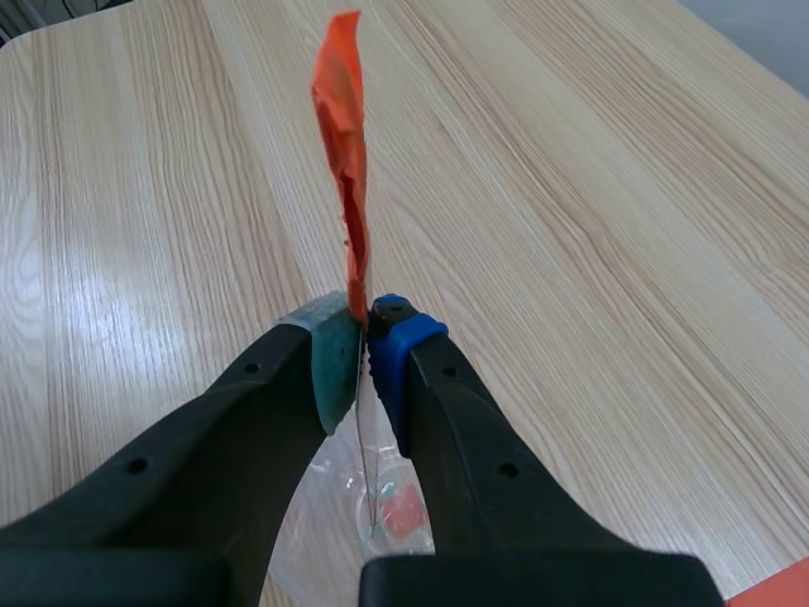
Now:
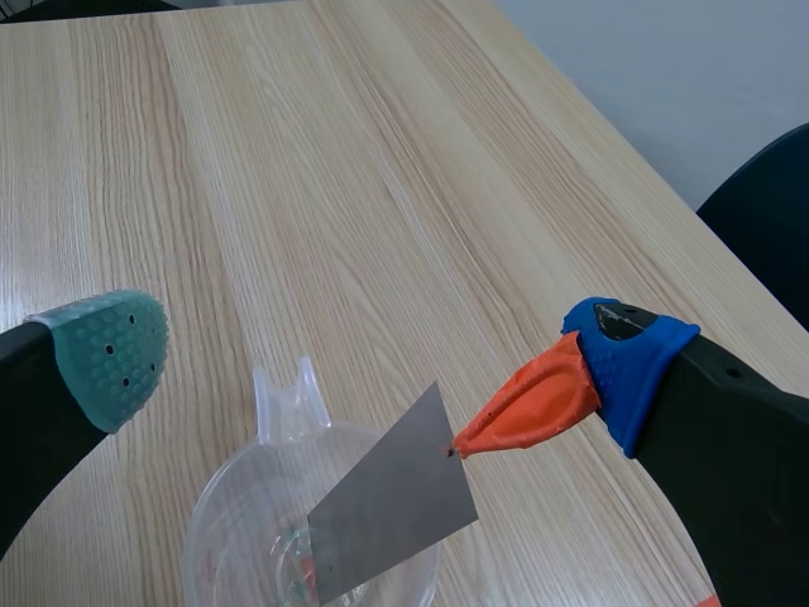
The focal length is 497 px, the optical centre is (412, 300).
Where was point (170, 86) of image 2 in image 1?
[215, 53]
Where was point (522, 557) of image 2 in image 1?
[615, 493]
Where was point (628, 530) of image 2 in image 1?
[740, 461]
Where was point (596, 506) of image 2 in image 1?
[698, 436]
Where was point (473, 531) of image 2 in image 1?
[558, 469]
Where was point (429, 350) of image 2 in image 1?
[497, 284]
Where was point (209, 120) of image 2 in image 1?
[254, 80]
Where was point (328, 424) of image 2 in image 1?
hidden
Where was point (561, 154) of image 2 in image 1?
[633, 57]
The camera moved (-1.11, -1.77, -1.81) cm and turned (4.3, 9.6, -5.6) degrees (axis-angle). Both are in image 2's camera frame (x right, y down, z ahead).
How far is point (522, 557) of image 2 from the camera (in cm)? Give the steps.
In image 1: (615, 493)
Lens distortion: small
With the camera's turn undone = (615, 493) rotated by (-4.3, -9.6, 5.6) degrees = (508, 541)
Parallax in y = 541 - 557 = -16 px
Pixels from centre = 541 - 300 = 241 px
Depth = (focal length * move down - pixels from centre * move ahead) / parallax = (497 * (-1.77) - 241 * (-1.81)) / (-16) = (-879.69 - (-436.21)) / (-16) = -443.48 / (-16) = 27.7 cm
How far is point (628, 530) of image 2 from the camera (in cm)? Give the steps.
In image 1: (740, 461)
Lens distortion: small
With the camera's turn undone = (740, 461) rotated by (-4.3, -9.6, 5.6) degrees = (621, 513)
Parallax in y = 513 - 530 = -17 px
Pixels from centre = 513 - 300 = 213 px
Depth = (focal length * move down - pixels from centre * move ahead) / parallax = (497 * (-1.77) - 213 * (-1.81)) / (-17) = (-879.69 - (-385.53)) / (-17) = -494.16 / (-17) = 29.1 cm
